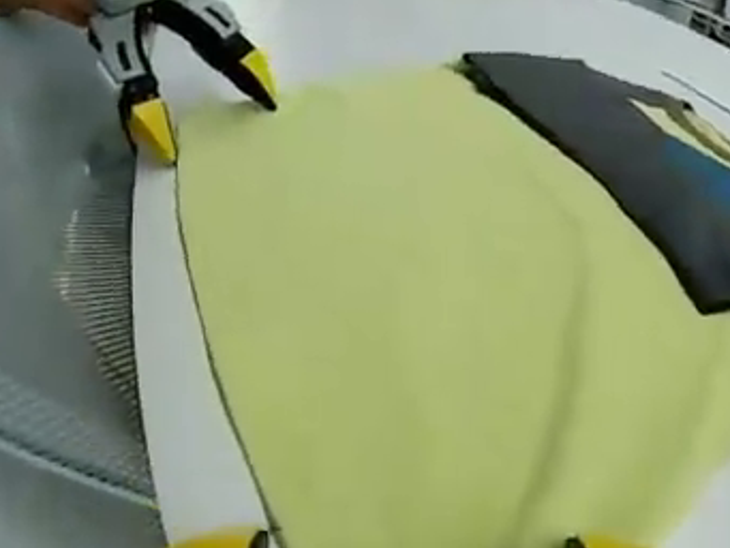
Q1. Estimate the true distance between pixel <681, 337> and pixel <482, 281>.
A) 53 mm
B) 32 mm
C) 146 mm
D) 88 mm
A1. D

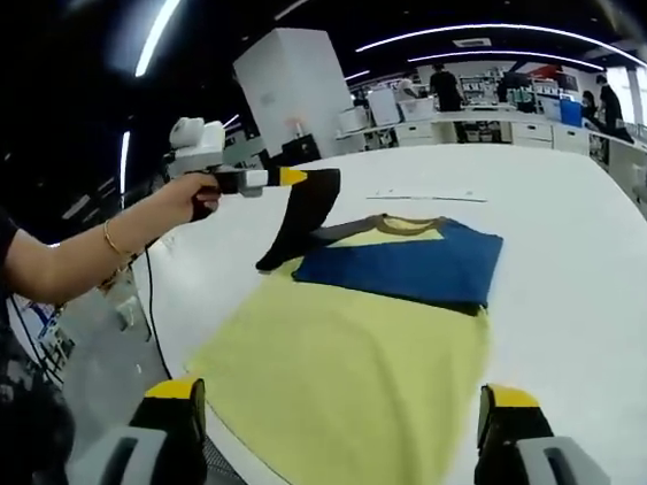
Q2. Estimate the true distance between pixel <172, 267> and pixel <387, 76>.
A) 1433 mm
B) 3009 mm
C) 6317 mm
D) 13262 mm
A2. C

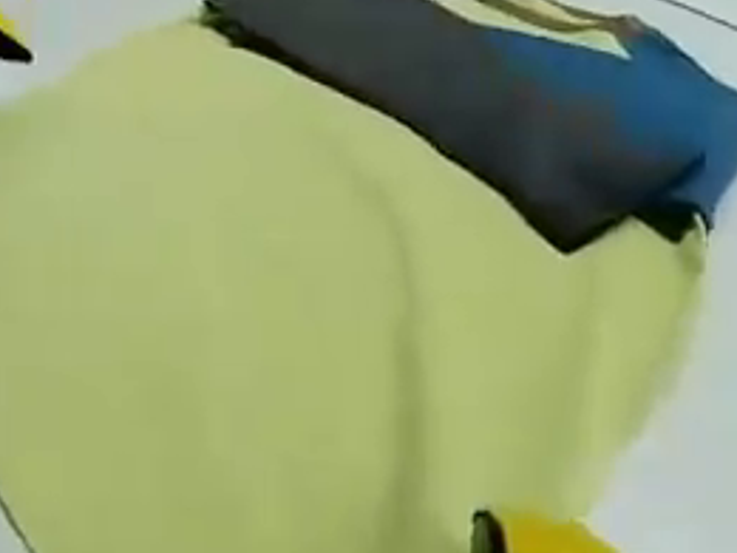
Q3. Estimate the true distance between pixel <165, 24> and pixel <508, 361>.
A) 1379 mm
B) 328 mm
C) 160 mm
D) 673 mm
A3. B

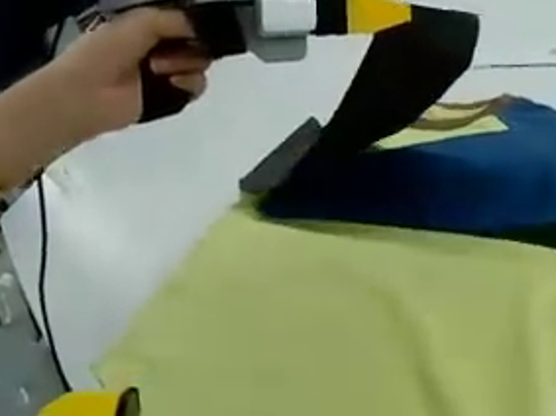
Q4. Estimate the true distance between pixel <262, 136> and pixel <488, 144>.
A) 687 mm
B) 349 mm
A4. B

